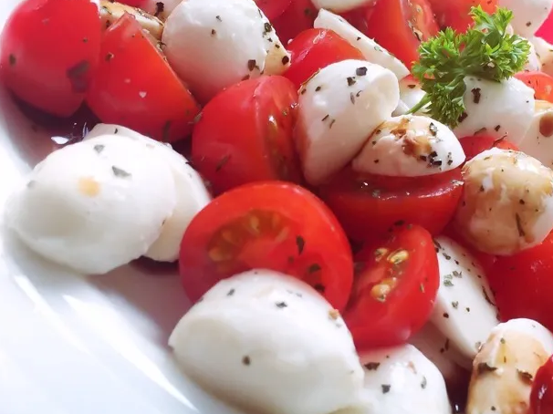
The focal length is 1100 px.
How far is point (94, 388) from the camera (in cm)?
15.0
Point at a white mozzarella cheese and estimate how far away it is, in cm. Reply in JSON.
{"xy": [270, 346], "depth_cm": 15.9}
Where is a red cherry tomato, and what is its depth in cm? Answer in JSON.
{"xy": [267, 240], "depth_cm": 17.3}
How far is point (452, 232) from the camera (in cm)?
20.4
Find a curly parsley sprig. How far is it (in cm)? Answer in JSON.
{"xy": [466, 62], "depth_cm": 20.8}
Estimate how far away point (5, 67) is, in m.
0.189
